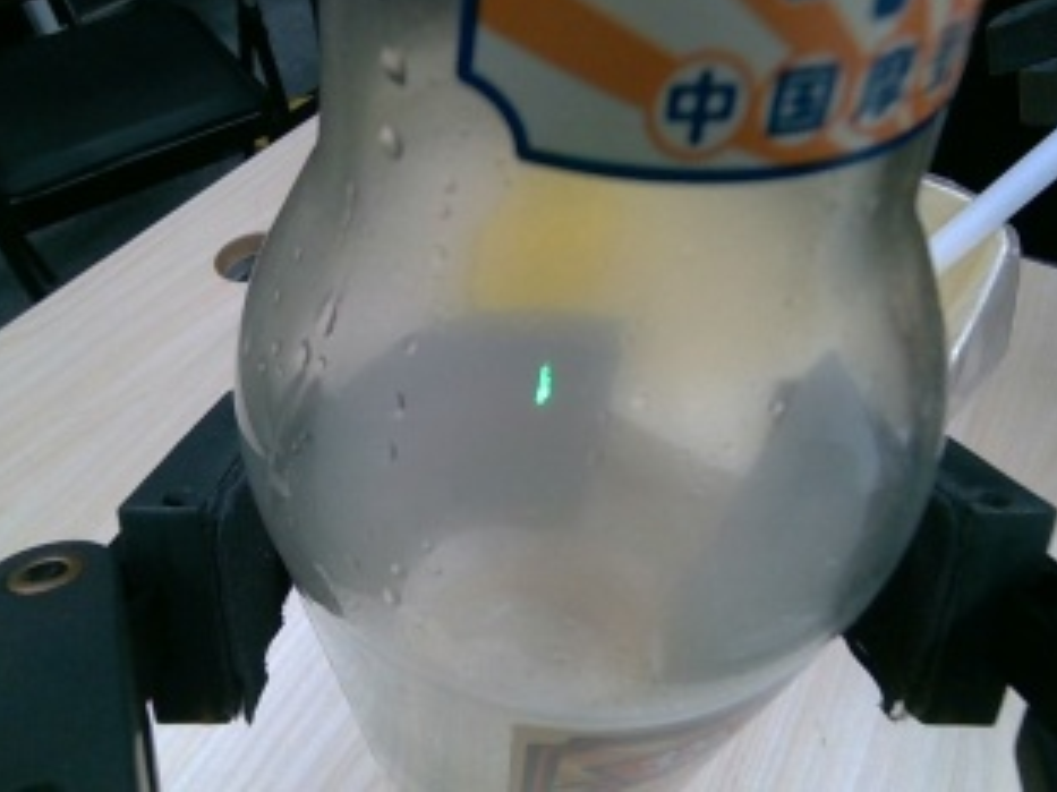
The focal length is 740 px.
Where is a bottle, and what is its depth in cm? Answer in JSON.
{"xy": [593, 368], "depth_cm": 5.4}
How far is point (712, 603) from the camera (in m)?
0.06
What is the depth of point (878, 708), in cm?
28.6
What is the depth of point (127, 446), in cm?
37.9
